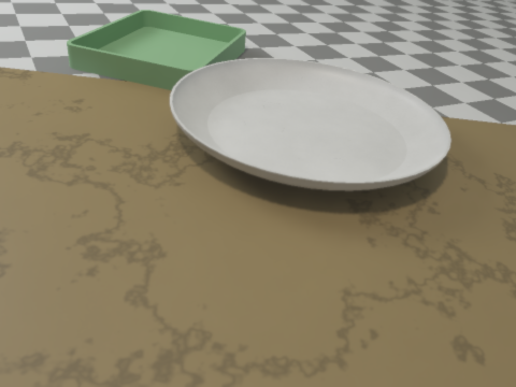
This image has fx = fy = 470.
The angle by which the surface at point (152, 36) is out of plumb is 90 degrees.
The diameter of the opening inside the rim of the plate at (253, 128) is 152 millimeters.
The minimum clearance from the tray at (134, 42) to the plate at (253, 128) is 5 millimeters.
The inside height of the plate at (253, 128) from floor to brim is 14 millimeters.
